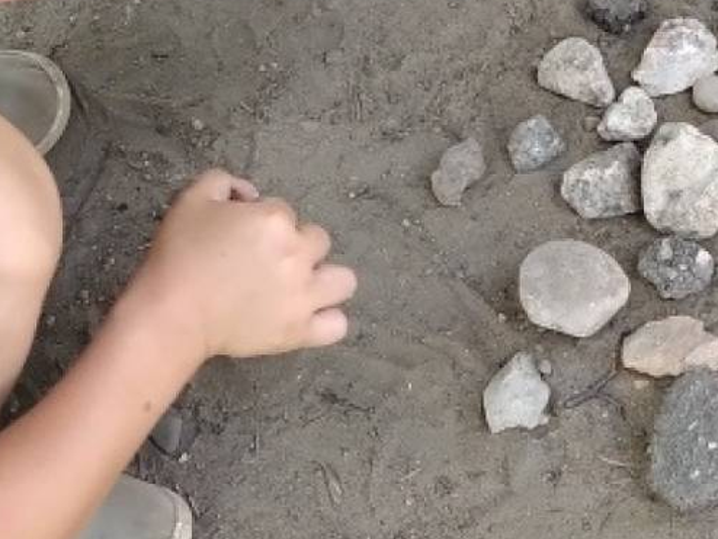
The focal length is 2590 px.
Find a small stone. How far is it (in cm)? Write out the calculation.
Location: (699, 445)
Edge pixels: (699, 372), (699, 509)
Size in pixels = 509 - 372 = 137 px
Real size ≈ 5.5 cm
Distance = focal length · real size / size in pixels = 2590 · 5.5 / 137 = 104.0 cm
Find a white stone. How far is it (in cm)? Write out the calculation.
Location: (689, 182)
Edge pixels: (672, 122), (705, 236)
Size in pixels = √((705 - 672)² + (236 - 122)²) = 119 px
Real size ≈ 4.9 cm
Distance = focal length · real size / size in pixels = 2590 · 4.9 / 119 = 106.6 cm
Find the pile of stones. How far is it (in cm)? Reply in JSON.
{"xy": [699, 204], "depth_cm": 107.2}
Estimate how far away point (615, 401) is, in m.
1.070
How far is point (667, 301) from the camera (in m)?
1.078
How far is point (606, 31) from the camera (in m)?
1.116
